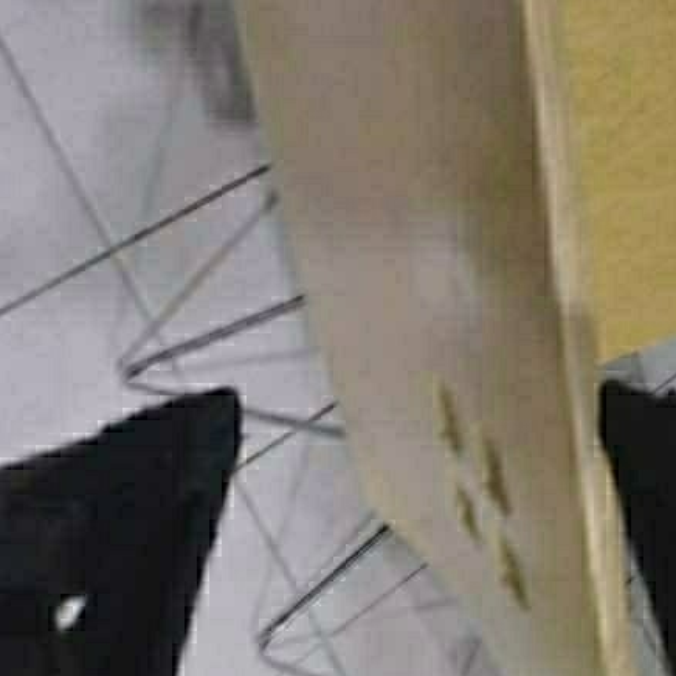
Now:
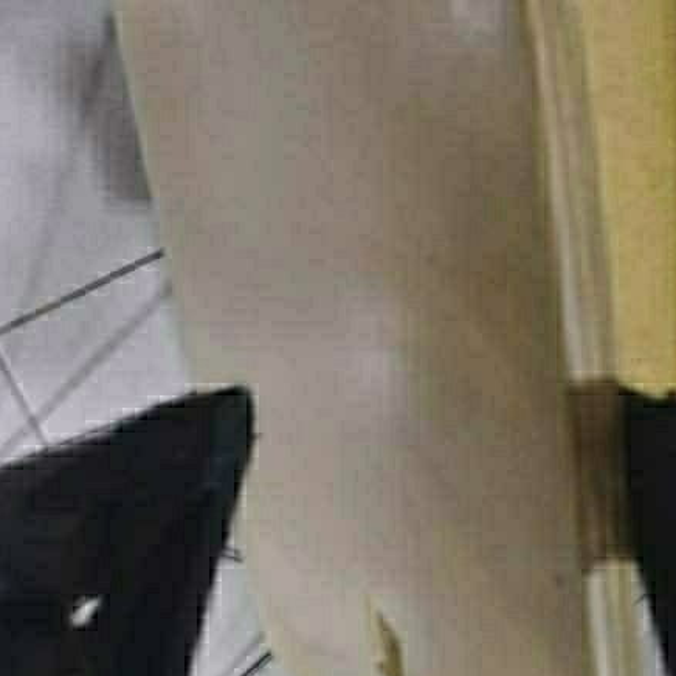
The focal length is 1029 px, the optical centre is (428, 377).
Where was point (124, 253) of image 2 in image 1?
[234, 169]
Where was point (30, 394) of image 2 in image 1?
[152, 300]
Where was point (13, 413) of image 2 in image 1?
[137, 318]
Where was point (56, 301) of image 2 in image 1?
[172, 215]
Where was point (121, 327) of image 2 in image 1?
[229, 240]
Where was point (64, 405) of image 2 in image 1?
[181, 311]
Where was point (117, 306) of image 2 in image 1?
[224, 220]
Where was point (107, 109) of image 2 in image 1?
[209, 38]
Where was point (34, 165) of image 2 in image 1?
[147, 92]
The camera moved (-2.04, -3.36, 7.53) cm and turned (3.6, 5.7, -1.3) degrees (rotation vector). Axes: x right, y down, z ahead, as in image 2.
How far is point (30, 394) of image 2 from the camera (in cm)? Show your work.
Match in image 1: (152, 300)
Lens distortion: small
With the camera's turn undone = (152, 300) rotated by (-3.6, -5.7, 1.3) degrees = (41, 356)
Disparity in y = 356 − 394 = -38 px
Pixels from centre = 356 − 377 = -21 px
Depth = (focal length × move down − pixels from centre × move ahead) ÷ disparity = (1029 × (-3.36) − (-21) × 7.53) ÷ (-38) = (-3457.44 − (-158.13)) ÷ (-38) = -3299.31 ÷ (-38) = 86.8 cm
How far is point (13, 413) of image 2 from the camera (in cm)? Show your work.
Match in image 1: (137, 318)
Lens distortion: small
With the camera's turn undone = (137, 318) rotated by (-3.6, -5.7, 1.3) degrees = (24, 374)
Disparity in y = 374 − 413 = -39 px
Pixels from centre = 374 − 377 = -3 px
Depth = (focal length × move down − pixels from centre × move ahead) ÷ disparity = (1029 × (-3.36) − (-3) × 7.53) ÷ (-39) = (-3457.44 − (-22.59)) ÷ (-39) = -3434.85 ÷ (-39) = 88.1 cm
